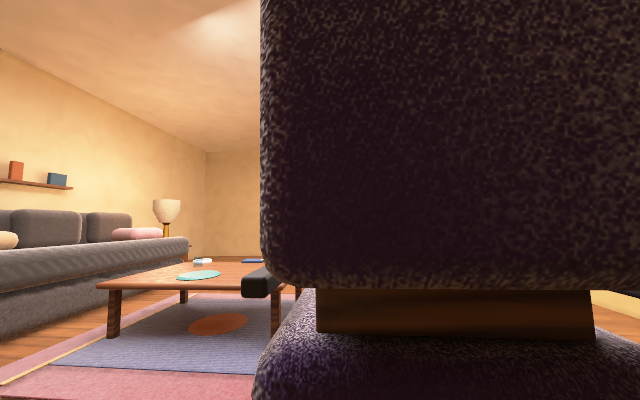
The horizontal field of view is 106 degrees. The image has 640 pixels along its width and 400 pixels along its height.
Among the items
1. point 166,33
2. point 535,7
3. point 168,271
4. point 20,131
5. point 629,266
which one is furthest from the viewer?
point 20,131

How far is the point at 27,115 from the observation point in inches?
116.92

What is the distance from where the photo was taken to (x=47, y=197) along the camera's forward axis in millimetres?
3141

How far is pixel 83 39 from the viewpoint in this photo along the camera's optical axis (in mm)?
2651

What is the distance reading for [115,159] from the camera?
4.086 metres

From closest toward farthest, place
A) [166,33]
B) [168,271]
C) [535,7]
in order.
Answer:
[535,7] < [168,271] < [166,33]

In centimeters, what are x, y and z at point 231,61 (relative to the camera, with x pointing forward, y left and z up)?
(305.9, 111.5, 174.5)

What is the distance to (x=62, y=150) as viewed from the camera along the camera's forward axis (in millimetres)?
3325

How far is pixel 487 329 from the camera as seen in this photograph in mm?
372

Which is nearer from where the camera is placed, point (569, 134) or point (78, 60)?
point (569, 134)

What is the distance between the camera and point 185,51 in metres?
2.866

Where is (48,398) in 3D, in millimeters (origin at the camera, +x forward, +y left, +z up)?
(1137, 1272, -930)

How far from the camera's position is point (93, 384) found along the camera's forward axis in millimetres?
1230

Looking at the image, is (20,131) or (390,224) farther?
(20,131)

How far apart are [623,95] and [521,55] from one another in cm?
12.3

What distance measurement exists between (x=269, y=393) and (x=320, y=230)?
0.238m

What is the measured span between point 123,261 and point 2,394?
1530mm

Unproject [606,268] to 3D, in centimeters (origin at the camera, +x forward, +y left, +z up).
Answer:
(28.1, -33.2, -7.9)

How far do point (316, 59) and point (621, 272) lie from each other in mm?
454

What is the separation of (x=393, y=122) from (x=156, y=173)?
228.00 inches

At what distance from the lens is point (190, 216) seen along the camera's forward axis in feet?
19.642

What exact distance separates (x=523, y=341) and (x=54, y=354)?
2.427m
